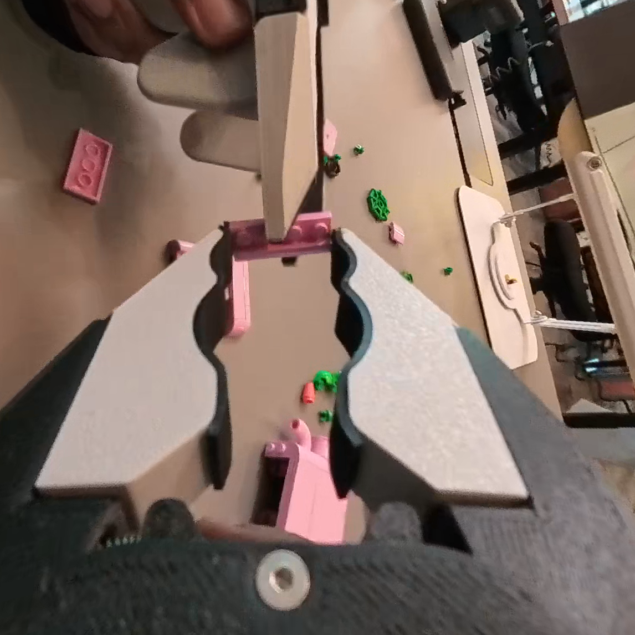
What's the distance from my viewpoint to the flat pink studded plate located at (316, 236)? -> Approximately 14.3 cm.
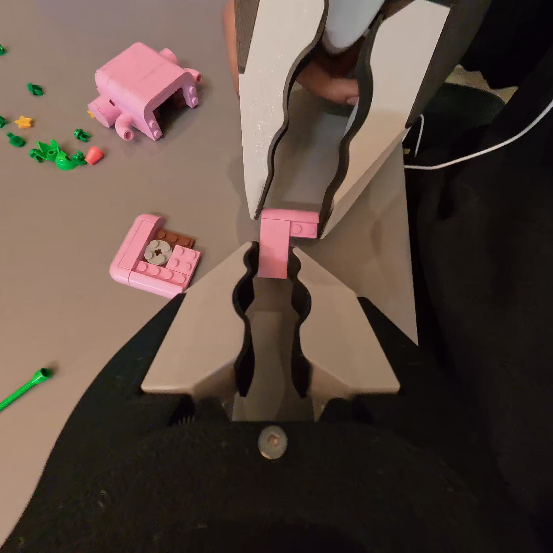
What's the distance from my viewpoint to the pink corner plate assembly located at (155, 255)? -> Approximately 15.4 cm.
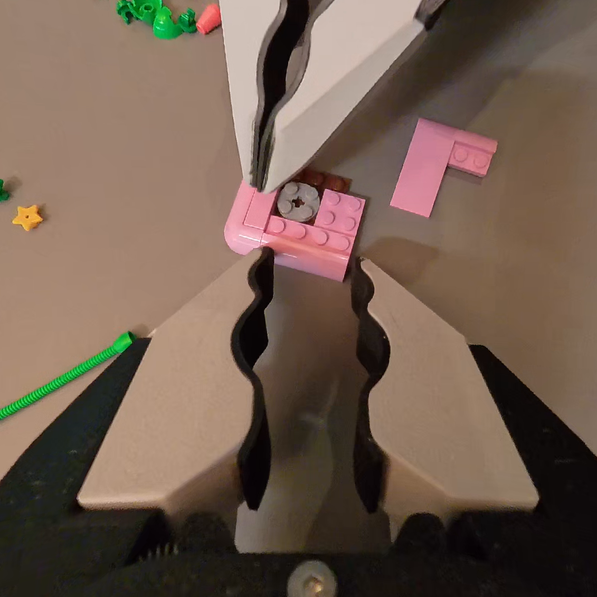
What's the distance from my viewpoint to the brown-grey tabletop located at (44, 274)? -> Approximately 16.1 cm.
